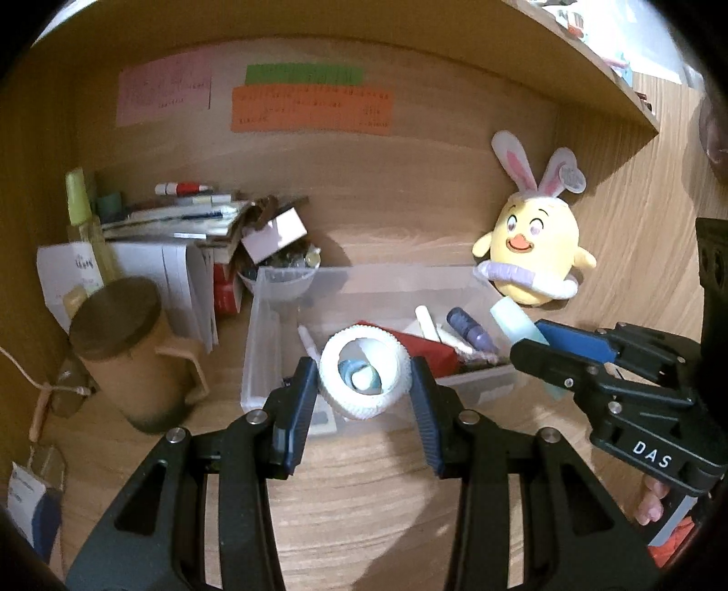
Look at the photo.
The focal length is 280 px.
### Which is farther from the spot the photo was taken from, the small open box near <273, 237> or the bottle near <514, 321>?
the small open box

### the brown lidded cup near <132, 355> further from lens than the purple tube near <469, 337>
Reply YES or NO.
NO

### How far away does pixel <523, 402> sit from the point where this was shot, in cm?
25 centimetres

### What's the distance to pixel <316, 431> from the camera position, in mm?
196 millimetres

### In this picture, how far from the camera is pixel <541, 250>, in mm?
337 millimetres

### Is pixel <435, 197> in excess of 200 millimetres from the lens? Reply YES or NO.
YES

